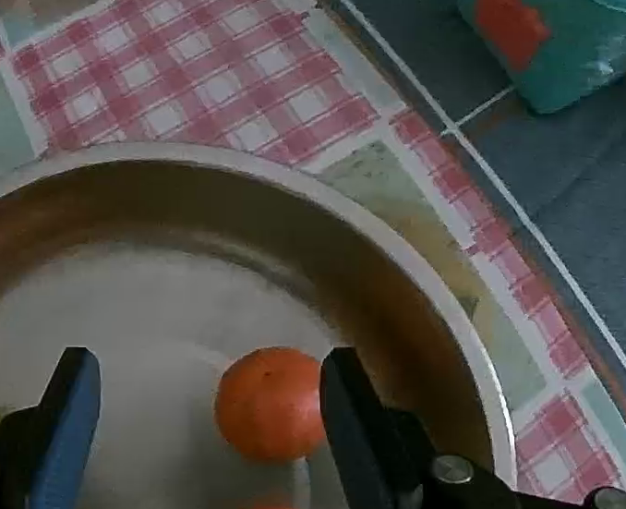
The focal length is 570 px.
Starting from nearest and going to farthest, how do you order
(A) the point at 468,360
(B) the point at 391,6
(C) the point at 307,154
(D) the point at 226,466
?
(A) the point at 468,360
(D) the point at 226,466
(C) the point at 307,154
(B) the point at 391,6

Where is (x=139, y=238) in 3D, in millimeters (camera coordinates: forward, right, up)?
(197, -62, 5)

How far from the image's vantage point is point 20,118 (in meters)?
0.220

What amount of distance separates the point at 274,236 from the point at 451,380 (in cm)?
7.5

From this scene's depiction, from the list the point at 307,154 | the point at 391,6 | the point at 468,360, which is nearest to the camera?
the point at 468,360

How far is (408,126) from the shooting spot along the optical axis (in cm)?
22.3

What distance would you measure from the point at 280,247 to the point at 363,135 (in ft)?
0.203

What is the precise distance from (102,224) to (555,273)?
0.561 feet

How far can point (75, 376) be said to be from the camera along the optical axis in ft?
0.316

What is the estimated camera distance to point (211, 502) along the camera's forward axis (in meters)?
0.179

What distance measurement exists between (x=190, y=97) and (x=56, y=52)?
7.3 cm

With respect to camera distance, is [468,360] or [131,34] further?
[131,34]

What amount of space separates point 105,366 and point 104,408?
0.016 m

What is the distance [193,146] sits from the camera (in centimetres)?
18.2

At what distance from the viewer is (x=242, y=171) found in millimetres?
179

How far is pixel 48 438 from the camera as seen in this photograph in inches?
3.10

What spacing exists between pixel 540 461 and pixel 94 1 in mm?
277

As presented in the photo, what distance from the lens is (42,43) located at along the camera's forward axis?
0.232 m

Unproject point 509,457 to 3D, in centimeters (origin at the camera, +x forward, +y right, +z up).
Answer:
(15.3, 5.9, -5.9)

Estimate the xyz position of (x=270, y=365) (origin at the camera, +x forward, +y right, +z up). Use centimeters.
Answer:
(16.6, -1.2, -3.3)

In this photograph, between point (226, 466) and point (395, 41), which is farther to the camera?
point (395, 41)

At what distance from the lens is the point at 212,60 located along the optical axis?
0.230 m

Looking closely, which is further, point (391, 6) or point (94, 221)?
point (391, 6)
